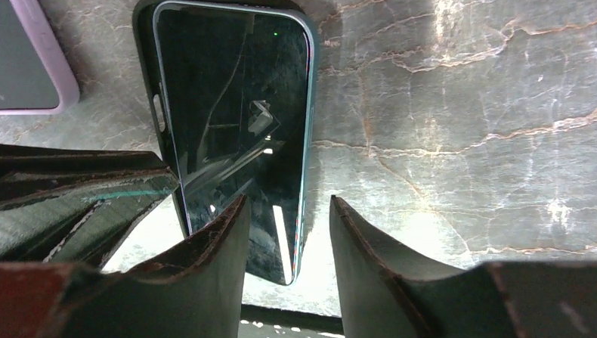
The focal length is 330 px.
1. Could you estimate how much farther the surface at column 69, row 48 is from the camera than the surface at column 253, row 63? Use a full sentence.
From the camera, the surface at column 69, row 48 is more distant than the surface at column 253, row 63 by 2.5 centimeters.
2. How far back from the lens is the surface at column 53, row 109? Use a full sentence.
The estimated depth of the surface at column 53, row 109 from the camera is 16.9 centimeters.
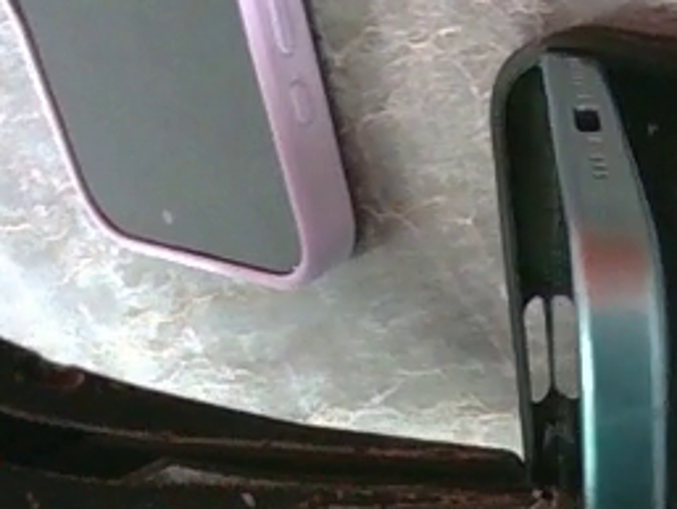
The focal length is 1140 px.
3. How far back from the lens is the surface at column 638, row 51? Use a full sentence.
The estimated depth of the surface at column 638, row 51 from the camera is 14.9 centimeters.
